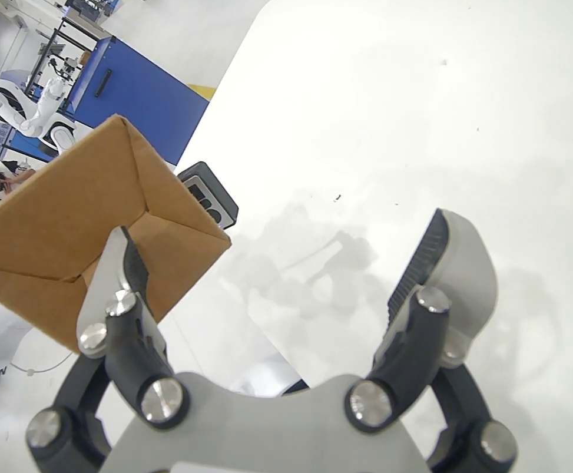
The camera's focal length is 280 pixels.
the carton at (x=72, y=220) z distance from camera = 11.0cm.
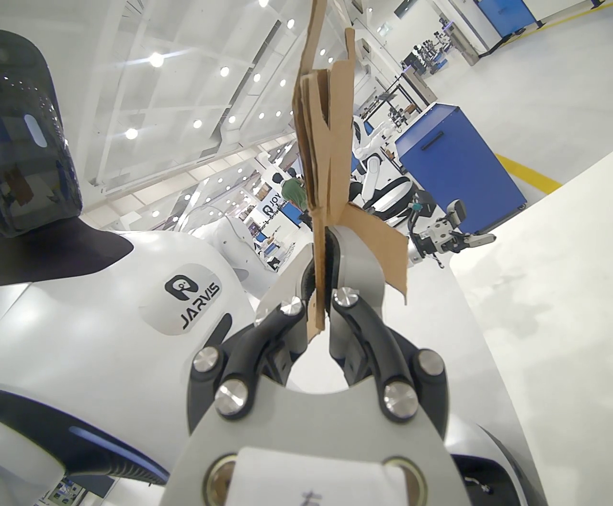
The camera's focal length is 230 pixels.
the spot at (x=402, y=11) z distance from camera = 535.5cm.
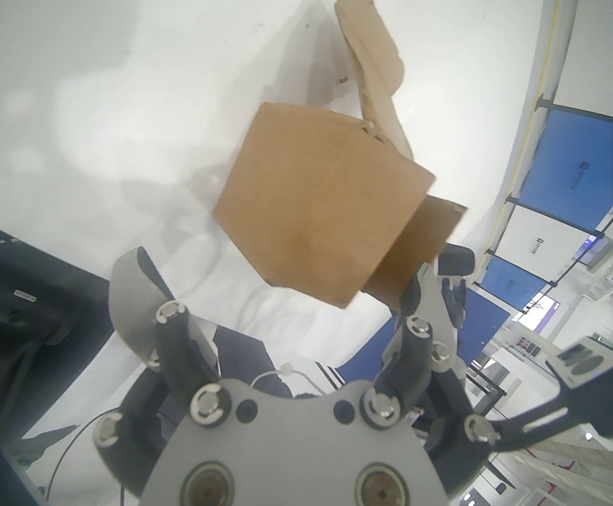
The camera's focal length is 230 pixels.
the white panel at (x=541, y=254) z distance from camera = 301.8cm.
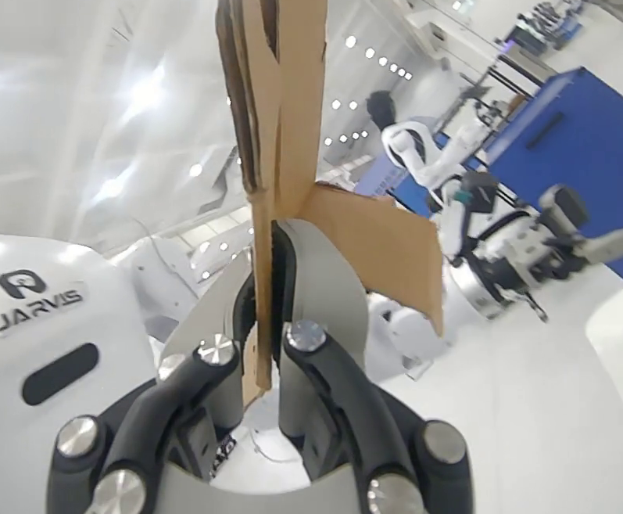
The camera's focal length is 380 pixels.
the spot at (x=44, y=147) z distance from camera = 373.4cm.
